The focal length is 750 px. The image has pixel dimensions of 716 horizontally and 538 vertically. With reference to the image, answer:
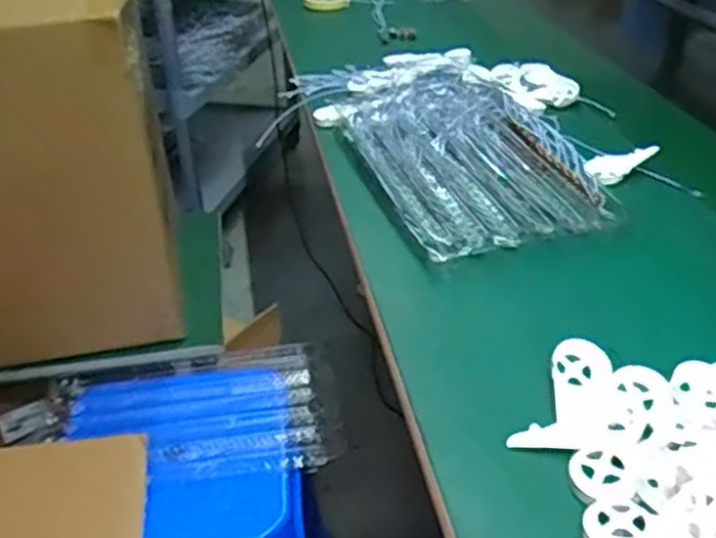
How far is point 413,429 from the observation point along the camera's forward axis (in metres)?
0.556

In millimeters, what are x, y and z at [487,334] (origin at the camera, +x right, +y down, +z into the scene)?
(111, 56, 645)

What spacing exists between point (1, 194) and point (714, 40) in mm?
2073

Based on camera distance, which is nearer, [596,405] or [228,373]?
[596,405]

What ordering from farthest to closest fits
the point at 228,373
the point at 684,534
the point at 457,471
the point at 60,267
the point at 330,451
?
the point at 60,267 → the point at 228,373 → the point at 330,451 → the point at 457,471 → the point at 684,534

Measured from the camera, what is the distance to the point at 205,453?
0.921 metres

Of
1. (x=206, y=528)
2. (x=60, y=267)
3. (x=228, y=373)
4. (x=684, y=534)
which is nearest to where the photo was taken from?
(x=684, y=534)

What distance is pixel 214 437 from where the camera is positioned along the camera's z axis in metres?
0.943

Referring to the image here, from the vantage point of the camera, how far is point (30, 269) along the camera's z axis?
4.609 feet

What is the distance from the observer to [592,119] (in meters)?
1.025

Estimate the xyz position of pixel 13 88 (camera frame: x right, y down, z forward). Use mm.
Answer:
(-396, -207, 858)

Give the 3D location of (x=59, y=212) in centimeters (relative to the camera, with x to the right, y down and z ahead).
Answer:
(-49.9, -9.4, 124.8)

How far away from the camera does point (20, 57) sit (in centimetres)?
78.4

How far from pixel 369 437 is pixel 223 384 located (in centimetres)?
52.5

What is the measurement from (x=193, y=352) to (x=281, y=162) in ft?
4.460

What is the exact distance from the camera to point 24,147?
1.037 m

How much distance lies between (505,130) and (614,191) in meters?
0.180

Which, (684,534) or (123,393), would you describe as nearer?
(684,534)

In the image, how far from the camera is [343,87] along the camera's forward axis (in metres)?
1.099

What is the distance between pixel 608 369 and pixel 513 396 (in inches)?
3.04

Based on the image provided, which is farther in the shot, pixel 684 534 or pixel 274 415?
pixel 274 415

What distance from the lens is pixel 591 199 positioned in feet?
2.651

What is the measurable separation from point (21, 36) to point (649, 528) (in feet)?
2.344
